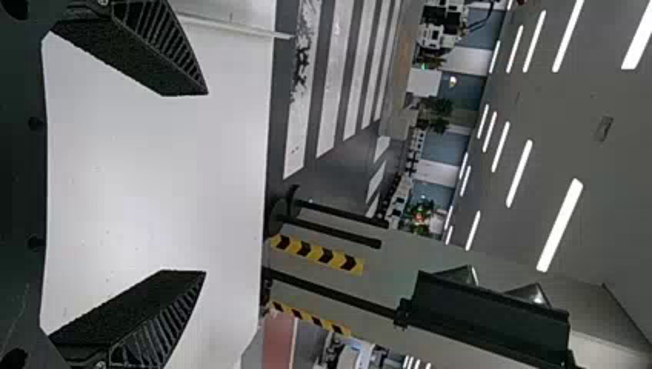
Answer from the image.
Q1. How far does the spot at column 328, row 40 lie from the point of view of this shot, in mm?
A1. 2936

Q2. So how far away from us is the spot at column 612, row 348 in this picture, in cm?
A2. 209.1

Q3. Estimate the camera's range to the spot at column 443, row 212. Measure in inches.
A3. 556.3

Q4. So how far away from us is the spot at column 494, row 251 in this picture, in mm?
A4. 6259

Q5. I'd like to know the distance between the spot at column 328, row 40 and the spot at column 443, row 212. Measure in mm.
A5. 12503

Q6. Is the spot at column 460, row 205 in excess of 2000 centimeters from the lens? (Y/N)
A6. N.

